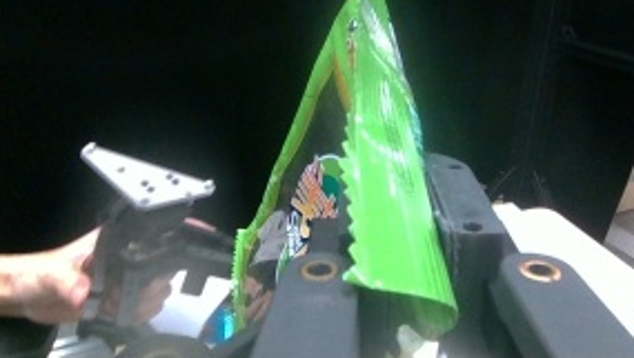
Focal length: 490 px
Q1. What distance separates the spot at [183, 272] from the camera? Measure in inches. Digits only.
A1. 15.7

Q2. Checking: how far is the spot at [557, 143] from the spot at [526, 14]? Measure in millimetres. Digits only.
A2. 434

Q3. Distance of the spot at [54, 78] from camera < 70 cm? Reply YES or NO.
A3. NO

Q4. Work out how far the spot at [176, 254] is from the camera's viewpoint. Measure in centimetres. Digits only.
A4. 39.3

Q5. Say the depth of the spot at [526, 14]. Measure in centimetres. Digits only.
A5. 150.9

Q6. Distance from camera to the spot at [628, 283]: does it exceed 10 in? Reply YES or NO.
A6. YES

